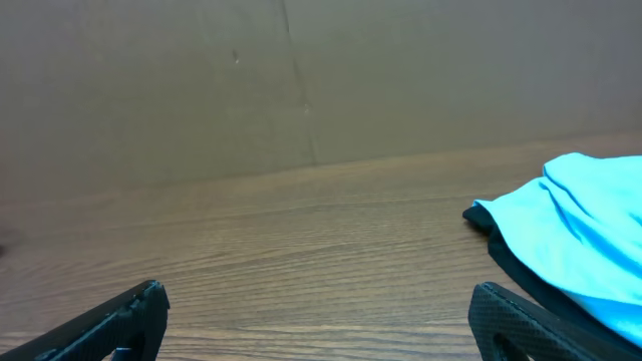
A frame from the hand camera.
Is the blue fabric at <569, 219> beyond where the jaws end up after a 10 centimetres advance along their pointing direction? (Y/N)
Y
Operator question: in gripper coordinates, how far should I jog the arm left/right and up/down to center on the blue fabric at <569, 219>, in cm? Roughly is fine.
right: 27, down: 11
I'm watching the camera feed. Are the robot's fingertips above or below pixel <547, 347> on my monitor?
above
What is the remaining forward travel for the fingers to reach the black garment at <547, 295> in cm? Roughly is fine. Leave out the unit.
15
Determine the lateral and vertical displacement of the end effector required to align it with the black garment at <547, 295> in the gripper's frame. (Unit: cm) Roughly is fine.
right: 20, down: 14
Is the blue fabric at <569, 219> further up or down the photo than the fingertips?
up
